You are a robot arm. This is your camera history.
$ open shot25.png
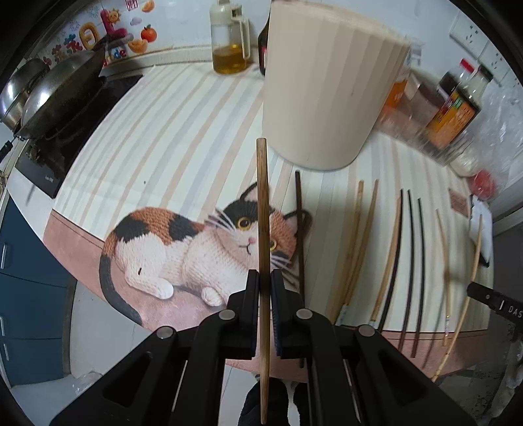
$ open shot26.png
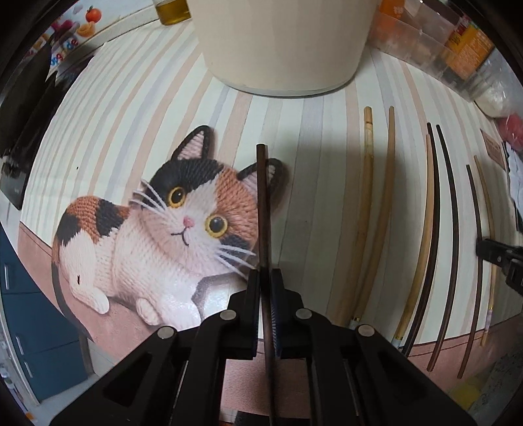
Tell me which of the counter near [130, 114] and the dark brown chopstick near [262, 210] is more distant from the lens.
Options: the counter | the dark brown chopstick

the counter

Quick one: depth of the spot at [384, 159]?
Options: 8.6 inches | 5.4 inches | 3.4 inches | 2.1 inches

5.4 inches

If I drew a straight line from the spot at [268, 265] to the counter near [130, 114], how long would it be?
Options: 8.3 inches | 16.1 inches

8.3 inches

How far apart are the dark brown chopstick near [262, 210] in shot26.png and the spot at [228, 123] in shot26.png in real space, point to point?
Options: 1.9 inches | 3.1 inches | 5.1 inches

3.1 inches

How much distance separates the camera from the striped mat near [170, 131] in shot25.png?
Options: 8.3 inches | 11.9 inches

11.9 inches

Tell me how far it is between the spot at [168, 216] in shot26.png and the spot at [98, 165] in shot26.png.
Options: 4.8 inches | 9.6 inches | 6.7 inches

4.8 inches

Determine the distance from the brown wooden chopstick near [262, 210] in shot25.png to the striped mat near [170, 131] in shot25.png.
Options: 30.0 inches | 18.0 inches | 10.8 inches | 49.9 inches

10.8 inches

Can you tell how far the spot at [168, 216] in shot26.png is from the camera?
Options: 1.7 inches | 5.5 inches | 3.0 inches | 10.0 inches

5.5 inches

